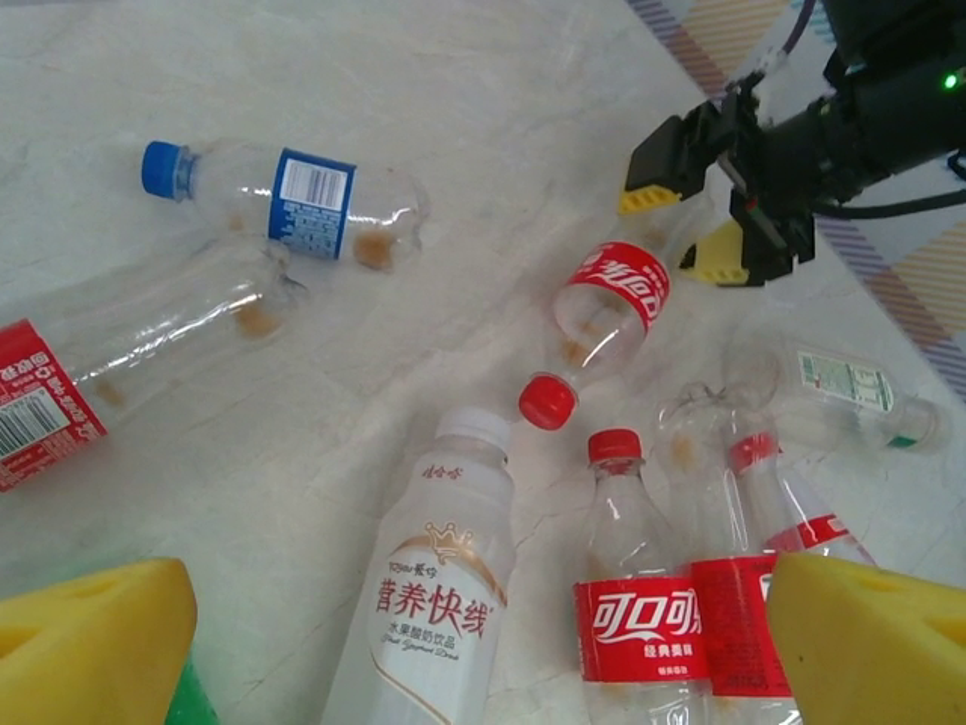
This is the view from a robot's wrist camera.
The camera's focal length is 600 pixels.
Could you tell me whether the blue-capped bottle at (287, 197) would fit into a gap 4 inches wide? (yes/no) yes
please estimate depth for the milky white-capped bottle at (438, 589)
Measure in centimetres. roughly 24.7 centimetres
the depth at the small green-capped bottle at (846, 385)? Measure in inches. roughly 15.3 inches
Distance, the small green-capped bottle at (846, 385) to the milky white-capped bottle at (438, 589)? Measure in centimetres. roughly 30.6 centimetres
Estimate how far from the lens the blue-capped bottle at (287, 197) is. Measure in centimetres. roughly 32.3 centimetres
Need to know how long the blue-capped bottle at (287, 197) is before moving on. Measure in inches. roughly 6.1 inches
